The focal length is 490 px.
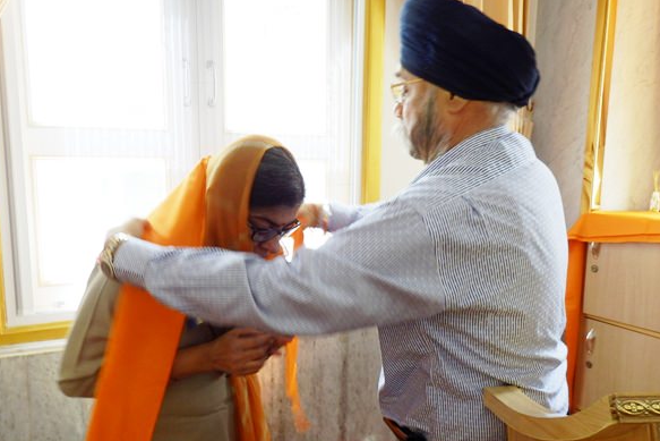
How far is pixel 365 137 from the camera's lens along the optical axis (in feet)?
6.50

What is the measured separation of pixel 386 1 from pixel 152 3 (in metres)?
0.88

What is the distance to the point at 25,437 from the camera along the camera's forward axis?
4.93ft

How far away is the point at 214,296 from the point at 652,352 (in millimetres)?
1760

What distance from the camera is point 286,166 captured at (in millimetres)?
974

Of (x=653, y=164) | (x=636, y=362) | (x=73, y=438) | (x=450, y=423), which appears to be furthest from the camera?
(x=653, y=164)

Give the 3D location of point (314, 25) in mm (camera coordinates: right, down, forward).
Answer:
(-62, -766, 1932)

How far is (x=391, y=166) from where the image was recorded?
2.03 metres

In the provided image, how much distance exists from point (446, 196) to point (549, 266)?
10.7 inches

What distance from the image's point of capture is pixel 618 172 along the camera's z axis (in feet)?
7.12

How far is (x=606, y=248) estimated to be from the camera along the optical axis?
6.53 feet

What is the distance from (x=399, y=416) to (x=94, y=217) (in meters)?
1.22

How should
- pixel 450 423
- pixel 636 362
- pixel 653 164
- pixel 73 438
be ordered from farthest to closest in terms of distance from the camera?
pixel 653 164
pixel 636 362
pixel 73 438
pixel 450 423

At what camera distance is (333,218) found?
1.40 metres

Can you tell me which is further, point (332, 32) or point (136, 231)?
point (332, 32)

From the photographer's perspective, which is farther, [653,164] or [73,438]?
[653,164]

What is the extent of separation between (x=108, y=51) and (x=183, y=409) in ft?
3.98

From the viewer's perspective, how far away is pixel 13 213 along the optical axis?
60.5 inches

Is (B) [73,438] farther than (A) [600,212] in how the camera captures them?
No

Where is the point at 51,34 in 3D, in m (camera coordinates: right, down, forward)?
(-0.88, -0.58, 1.55)

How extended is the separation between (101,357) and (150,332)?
0.11 m

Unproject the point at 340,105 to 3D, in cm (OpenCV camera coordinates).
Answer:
(4, -47, 200)

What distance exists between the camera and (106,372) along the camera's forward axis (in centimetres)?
90
